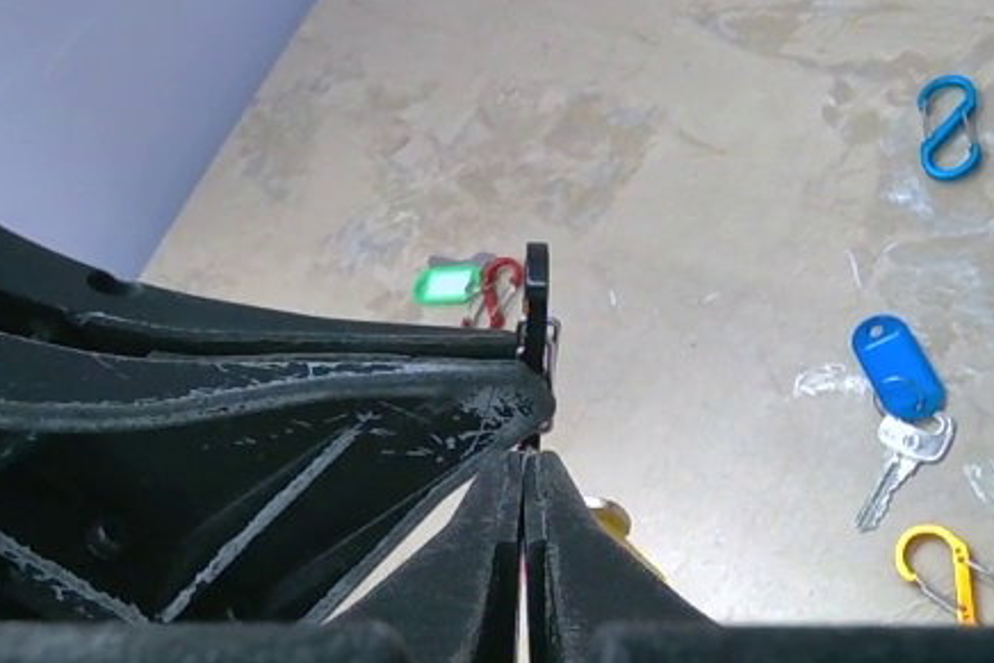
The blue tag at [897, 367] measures 22 mm across.
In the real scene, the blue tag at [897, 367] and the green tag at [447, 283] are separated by 248 mm, point to point.
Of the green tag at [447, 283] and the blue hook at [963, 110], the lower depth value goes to the blue hook.
